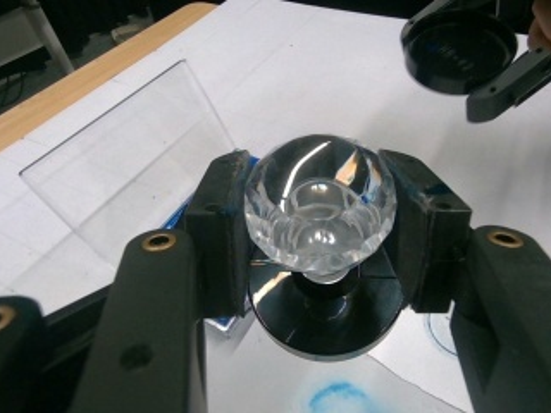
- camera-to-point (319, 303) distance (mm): 104
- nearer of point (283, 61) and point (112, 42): point (283, 61)
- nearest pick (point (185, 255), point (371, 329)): point (185, 255)
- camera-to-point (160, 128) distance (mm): 275
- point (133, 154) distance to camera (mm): 266
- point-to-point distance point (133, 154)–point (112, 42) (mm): 2154
